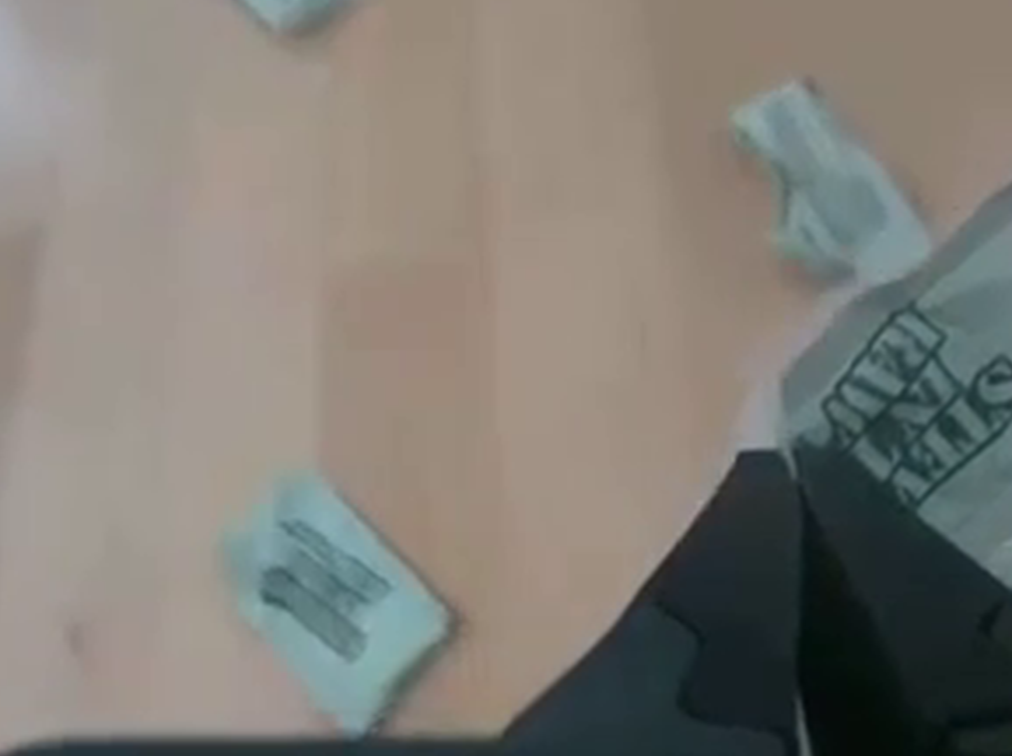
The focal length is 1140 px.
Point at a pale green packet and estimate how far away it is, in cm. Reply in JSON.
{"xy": [334, 596], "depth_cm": 25.8}
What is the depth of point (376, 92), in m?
0.317
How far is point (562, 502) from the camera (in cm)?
25.3
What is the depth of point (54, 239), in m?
0.330
